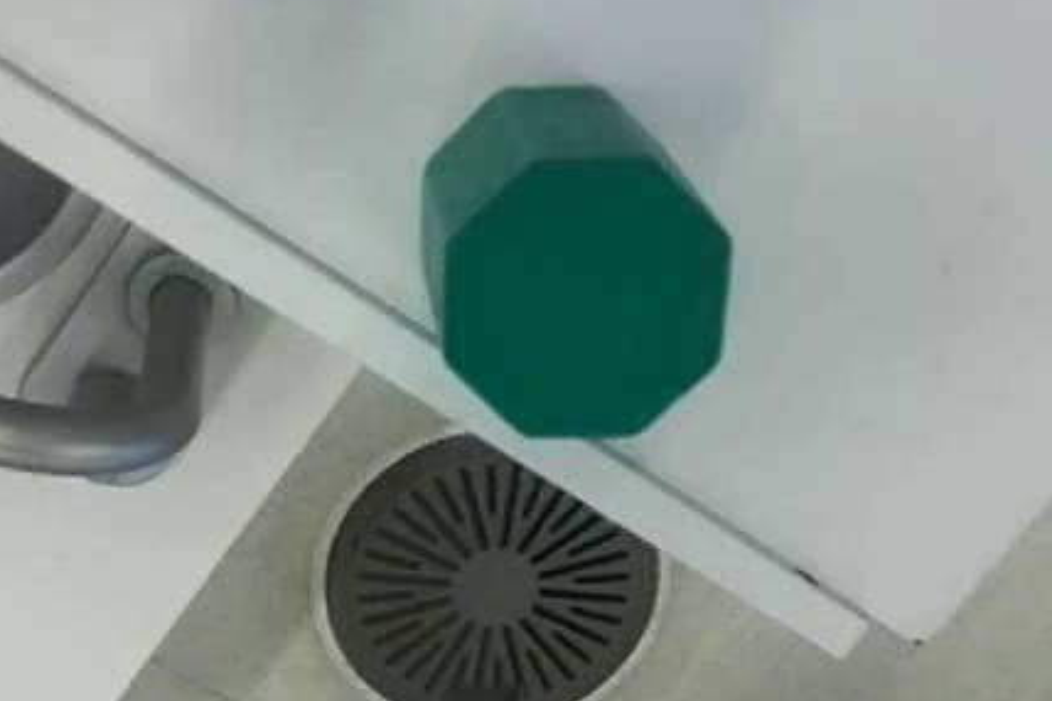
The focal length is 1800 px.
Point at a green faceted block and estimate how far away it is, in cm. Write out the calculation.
Position in the image: (573, 247)
Edge pixels: (453, 366), (674, 167)
Size in pixels = sqrt((674 - 453)^2 + (366 - 167)^2) = 297 px
Actual size ≈ 3.7 cm
Depth = focal length * actual size / size in pixels = 1800 * 3.7 / 297 = 22.4 cm
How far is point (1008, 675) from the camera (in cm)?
134.6
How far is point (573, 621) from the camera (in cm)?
122.0
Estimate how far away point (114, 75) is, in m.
0.246
